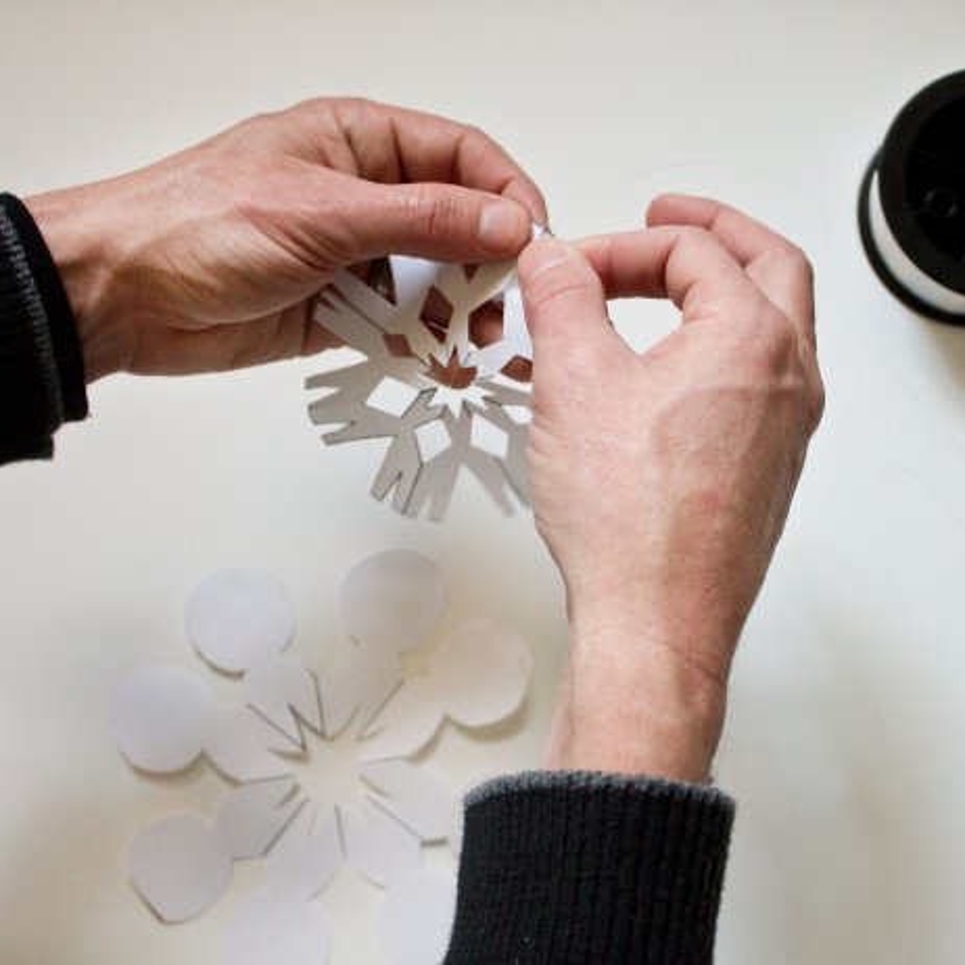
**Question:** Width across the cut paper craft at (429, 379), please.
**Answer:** Around 8.0 cm.

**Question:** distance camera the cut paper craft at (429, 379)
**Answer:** Around 51.4 cm.

